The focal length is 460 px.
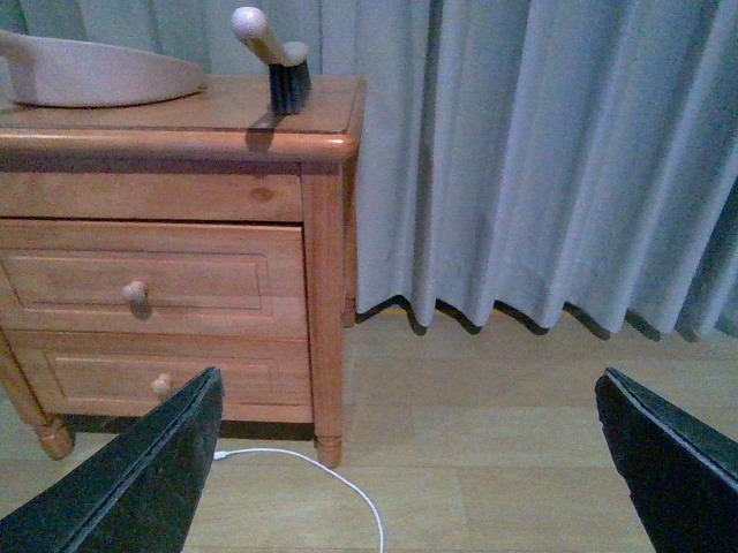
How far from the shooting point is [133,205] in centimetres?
46.1

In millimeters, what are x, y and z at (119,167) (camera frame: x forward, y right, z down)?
(439, -240, -110)

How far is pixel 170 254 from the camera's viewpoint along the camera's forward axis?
48.7cm

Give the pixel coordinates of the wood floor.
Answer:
[496,438]

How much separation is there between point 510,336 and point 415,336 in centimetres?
21.9

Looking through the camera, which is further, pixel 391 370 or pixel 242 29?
pixel 391 370

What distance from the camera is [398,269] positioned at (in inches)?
38.49

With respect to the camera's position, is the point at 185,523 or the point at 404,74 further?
the point at 404,74

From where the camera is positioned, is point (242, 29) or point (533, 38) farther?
point (533, 38)

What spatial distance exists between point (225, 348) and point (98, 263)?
0.547 ft

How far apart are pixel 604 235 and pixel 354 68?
0.584 meters

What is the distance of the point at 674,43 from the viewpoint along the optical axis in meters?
0.713

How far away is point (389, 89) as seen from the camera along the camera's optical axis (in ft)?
2.480

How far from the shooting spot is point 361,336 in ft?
3.396

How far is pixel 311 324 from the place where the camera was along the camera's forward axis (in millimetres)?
528

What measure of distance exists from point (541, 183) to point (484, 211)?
116 mm

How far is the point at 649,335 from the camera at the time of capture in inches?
41.81

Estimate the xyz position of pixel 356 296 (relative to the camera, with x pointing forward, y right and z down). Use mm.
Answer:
(983, -25, 33)
